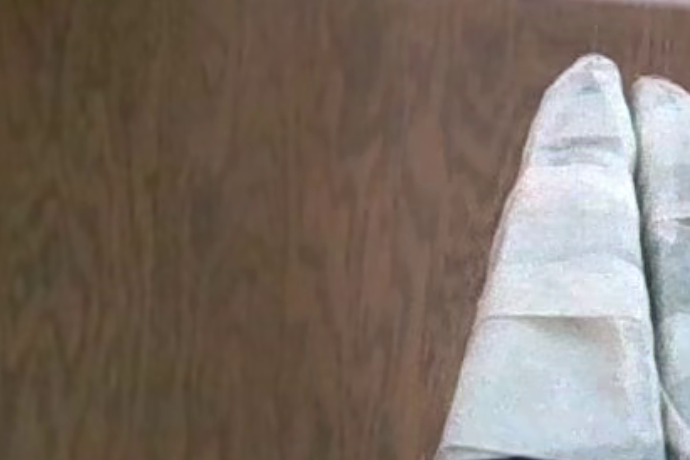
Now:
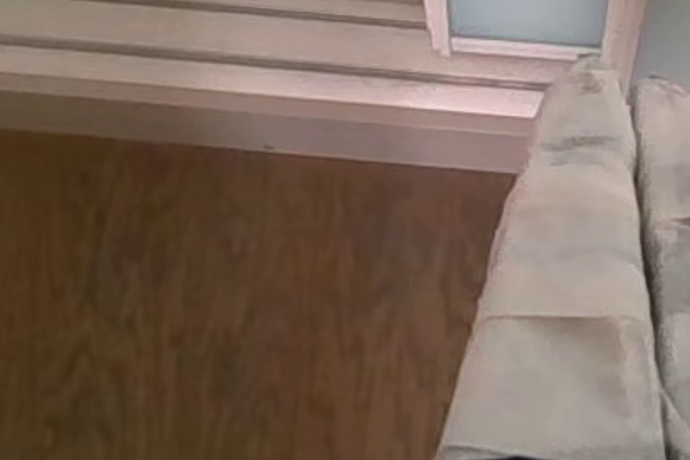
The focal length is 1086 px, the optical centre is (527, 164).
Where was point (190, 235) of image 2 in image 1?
[161, 64]
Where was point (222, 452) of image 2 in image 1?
[207, 303]
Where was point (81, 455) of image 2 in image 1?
[57, 306]
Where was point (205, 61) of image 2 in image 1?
out of view
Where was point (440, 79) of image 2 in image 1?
out of view
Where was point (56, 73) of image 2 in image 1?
out of view
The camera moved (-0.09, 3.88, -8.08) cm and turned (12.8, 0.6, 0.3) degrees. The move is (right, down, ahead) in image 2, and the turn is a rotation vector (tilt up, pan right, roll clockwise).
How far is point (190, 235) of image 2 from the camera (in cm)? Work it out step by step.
Match in image 1: (161, 64)
Lens distortion: small
Without the rotation = (161, 64) rotated by (-12.8, -0.6, -0.3) degrees = (147, 310)
Shift in y = 310 - 235 = 75 px
Pixels from centre = 310 - 164 = 146 px
Depth = (focal length * move down - pixels from centre * move ahead) / shift = (1086 * 3.88 - 146 * (-8.08)) / 75 = (4213.68 - (-1179.68)) / 75 = 5393.36 / 75 = 71.9 cm
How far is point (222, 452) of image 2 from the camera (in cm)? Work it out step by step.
Match in image 1: (207, 303)
Lens distortion: small
Without the rotation = (207, 303) rotated by (-12.8, -0.6, -0.3) degrees = (178, 564)
Shift in y = 564 - 452 = 112 px
Pixels from centre = 564 - 164 = 400 px
Depth = (focal length * move down - pixels from centre * move ahead) / shift = (1086 * 3.88 - 400 * (-8.08)) / 112 = (4213.68 - (-3232)) / 112 = 7445.68 / 112 = 66.5 cm
